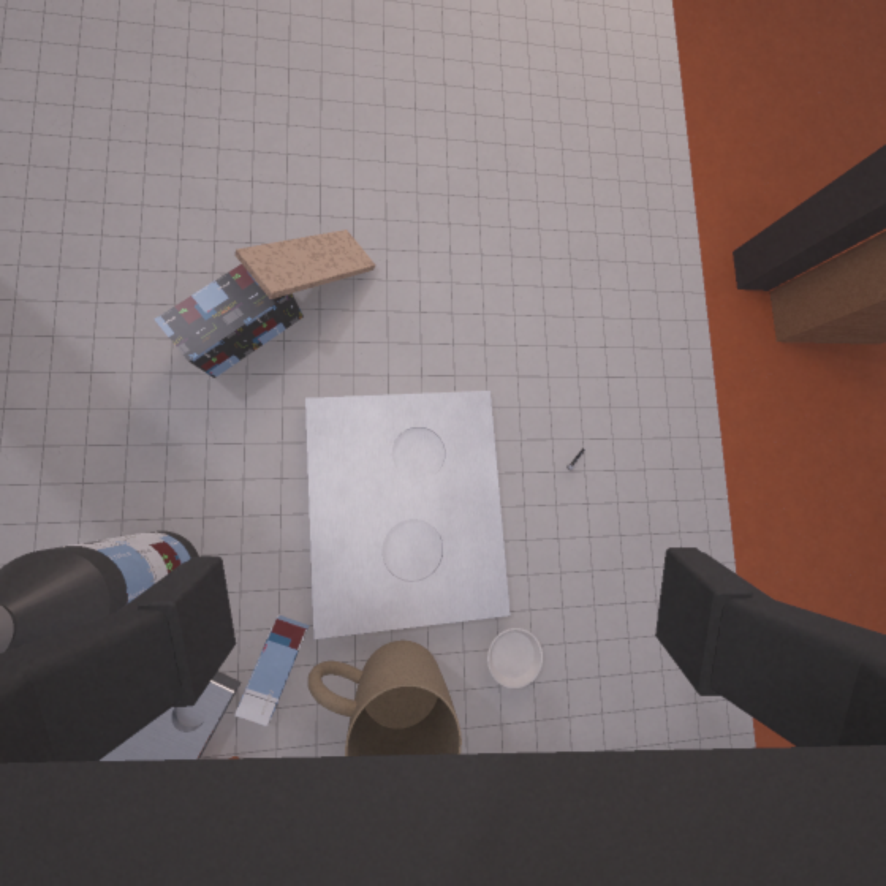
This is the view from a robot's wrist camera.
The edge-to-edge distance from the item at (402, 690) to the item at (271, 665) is 2.9 cm.
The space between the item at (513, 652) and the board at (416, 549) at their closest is 1.1 cm.
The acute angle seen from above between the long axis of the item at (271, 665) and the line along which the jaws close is 68°.
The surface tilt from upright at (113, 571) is 0°.
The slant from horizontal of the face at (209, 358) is 89°.
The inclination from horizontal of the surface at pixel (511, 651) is 0°.
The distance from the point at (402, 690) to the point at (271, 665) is 11.2 cm.
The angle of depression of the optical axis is 80°.
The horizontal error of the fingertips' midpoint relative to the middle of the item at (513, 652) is 15.7 cm.
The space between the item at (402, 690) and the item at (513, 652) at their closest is 4.2 cm.
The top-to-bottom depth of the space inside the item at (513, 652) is 0.7 cm.
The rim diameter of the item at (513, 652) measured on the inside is 4.8 cm.
